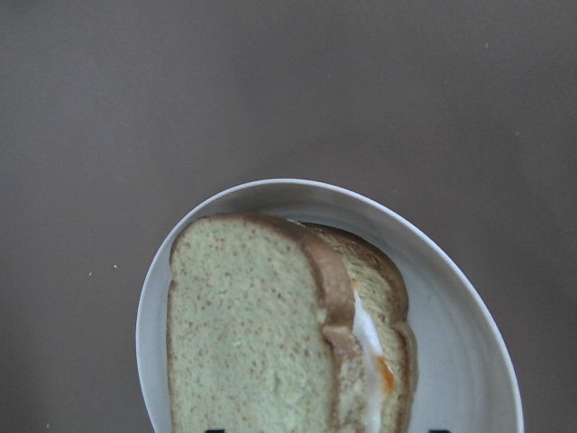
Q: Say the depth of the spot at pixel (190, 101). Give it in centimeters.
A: Close to 24.4 cm.
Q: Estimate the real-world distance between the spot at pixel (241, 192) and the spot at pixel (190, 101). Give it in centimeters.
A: About 7.3 cm apart.
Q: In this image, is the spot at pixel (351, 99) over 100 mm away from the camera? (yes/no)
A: yes
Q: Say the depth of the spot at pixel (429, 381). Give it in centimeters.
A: Looks like 19.3 cm.
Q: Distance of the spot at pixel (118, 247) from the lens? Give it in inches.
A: 11.2 in, roughly.
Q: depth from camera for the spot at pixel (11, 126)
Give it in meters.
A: Roughly 0.327 m.
